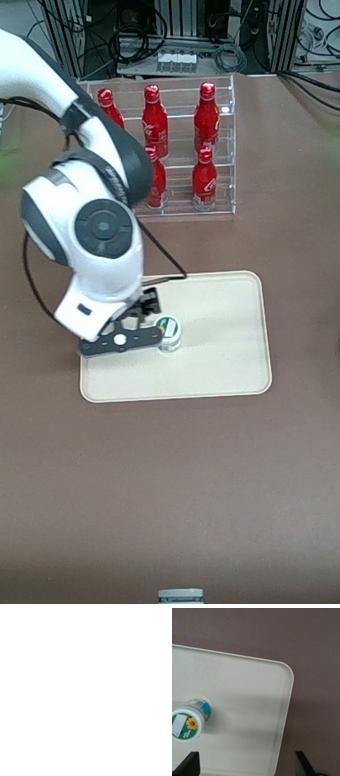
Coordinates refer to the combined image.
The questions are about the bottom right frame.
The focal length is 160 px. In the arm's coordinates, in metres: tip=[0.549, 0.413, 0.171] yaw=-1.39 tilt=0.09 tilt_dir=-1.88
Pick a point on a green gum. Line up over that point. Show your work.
Green gum: at (185, 722)
Going straight down, the gripper lands at: (246, 707)
Offset right in the image ≈ -0.092 m
Offset up in the image ≈ 0.003 m
Image right, in the arm's axes = (cos(yaw), sin(yaw)) = (cos(-1.39), sin(-1.39)) = (0.180, -0.984)
Image up, in the arm's axes = (-sin(yaw), cos(yaw)) = (0.984, 0.180)
Move = offset right × image right + offset up × image up = -0.092 × (0.180, -0.984) + 0.003 × (0.984, 0.180) = (-0.014, 0.091) m
Target = tip + move = (0.549, 0.413) + (-0.014, 0.091) = (0.535, 0.504) m
Distance to move = √((-0.014)² + 0.091²) = 0.092 m
Lined up before the move (within 0.02 m)? 0.092 ≥ 0.02, so no
